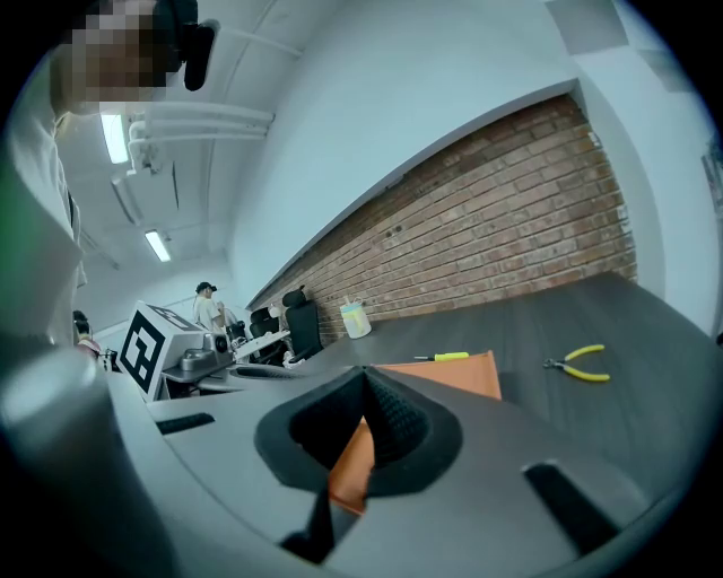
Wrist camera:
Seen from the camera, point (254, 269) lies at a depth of 230.1 centimeters.
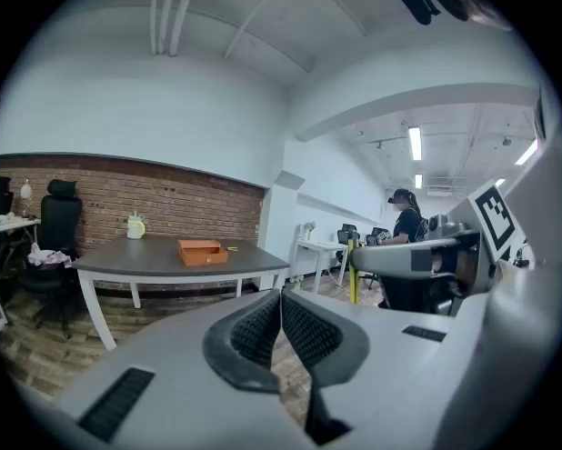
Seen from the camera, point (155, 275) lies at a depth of 44.9 centimeters.
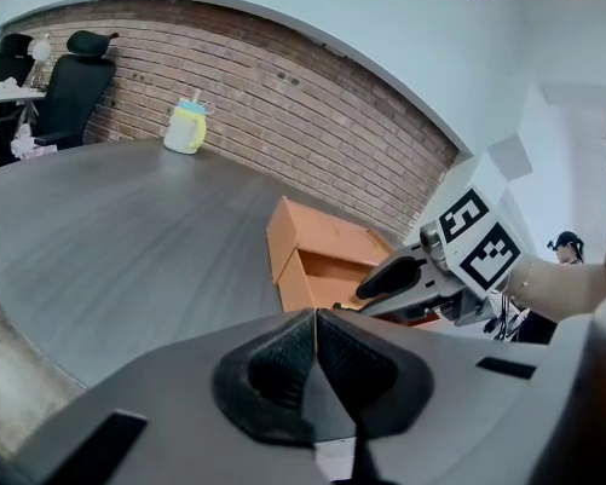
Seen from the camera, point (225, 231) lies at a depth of 29.6 centimeters.
